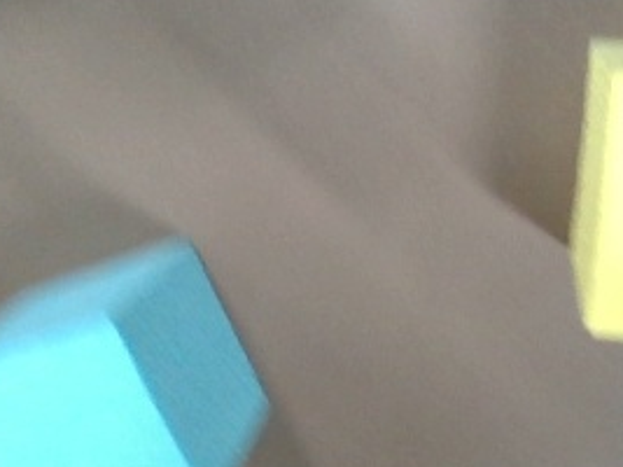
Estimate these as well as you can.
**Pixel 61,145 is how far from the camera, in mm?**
Its depth is about 285 millimeters.

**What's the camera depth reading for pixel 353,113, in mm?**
Pixel 353,113 sits about 261 millimeters away.

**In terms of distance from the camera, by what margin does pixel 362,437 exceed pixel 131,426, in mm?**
By about 54 millimeters.

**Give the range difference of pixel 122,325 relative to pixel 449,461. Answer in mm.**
Just about -53 millimeters.

